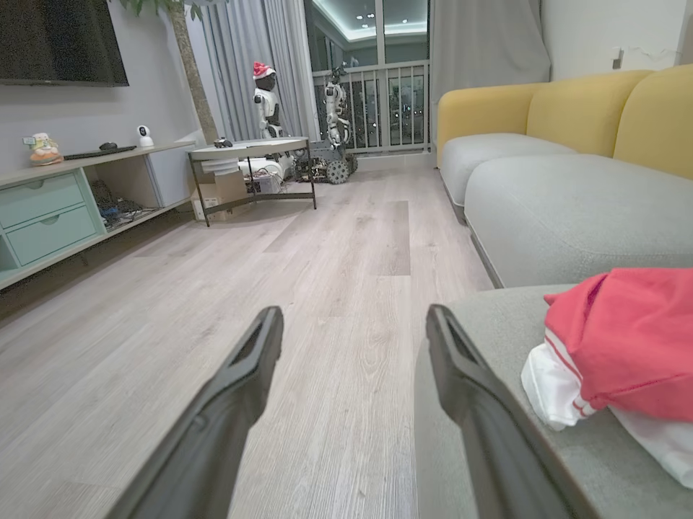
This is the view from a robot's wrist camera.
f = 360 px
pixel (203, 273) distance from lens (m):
1.61
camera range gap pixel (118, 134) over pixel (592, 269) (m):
1.61
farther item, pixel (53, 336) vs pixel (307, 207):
pixel (307, 207)
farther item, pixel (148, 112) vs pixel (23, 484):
pixel (148, 112)
